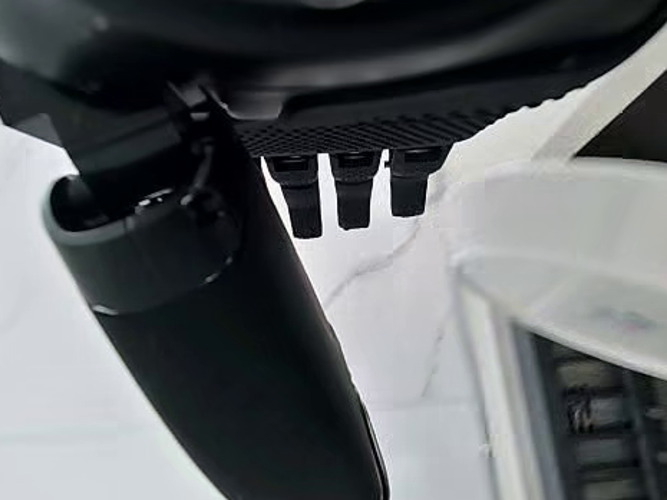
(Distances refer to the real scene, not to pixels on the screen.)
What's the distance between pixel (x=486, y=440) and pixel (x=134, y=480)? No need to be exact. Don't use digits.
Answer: three hundred eighty-nine millimetres
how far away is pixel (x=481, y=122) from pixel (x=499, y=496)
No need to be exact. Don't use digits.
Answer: four hundred ninety-two millimetres
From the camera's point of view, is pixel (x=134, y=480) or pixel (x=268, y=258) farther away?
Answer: pixel (x=134, y=480)
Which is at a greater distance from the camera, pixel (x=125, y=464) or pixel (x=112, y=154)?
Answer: pixel (x=125, y=464)
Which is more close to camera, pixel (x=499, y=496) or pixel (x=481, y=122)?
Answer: pixel (x=481, y=122)
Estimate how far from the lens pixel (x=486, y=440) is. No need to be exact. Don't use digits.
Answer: four hundred sixty-four millimetres
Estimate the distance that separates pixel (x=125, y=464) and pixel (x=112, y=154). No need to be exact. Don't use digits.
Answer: five hundred twenty-one millimetres
